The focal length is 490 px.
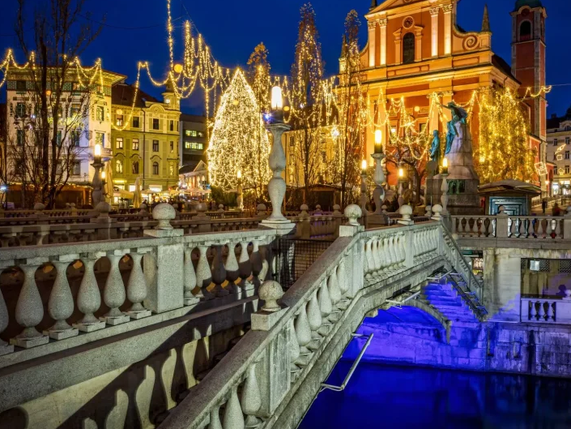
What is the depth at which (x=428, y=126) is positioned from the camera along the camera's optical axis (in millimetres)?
39153

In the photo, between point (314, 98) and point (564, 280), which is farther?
point (314, 98)

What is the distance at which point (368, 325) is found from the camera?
1957 centimetres

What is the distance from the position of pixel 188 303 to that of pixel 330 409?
1192cm

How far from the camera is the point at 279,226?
7640mm

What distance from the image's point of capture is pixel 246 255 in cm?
700

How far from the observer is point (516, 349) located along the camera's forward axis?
1653 centimetres

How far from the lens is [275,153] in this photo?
8172 millimetres

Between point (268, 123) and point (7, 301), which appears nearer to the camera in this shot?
point (7, 301)

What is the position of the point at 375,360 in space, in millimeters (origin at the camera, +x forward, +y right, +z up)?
(19348, 3601, -5782)

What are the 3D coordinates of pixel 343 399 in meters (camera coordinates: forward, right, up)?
(16.83, 2.03, -6.31)

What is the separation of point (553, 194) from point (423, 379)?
58.5 metres

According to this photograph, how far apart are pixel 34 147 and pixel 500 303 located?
1690cm

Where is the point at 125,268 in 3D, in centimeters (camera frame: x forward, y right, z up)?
(839, -263, -88)

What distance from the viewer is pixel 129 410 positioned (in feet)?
17.1

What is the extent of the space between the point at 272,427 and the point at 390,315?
526 inches

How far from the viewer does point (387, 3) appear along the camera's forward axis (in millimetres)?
41207

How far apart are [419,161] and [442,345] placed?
23.3 meters

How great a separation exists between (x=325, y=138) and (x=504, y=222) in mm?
23168

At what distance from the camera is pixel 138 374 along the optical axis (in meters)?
5.25

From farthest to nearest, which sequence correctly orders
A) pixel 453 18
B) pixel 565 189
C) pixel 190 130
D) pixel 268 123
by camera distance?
pixel 190 130, pixel 565 189, pixel 453 18, pixel 268 123

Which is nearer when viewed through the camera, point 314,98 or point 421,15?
point 314,98

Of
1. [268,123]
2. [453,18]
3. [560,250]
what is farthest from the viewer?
[453,18]
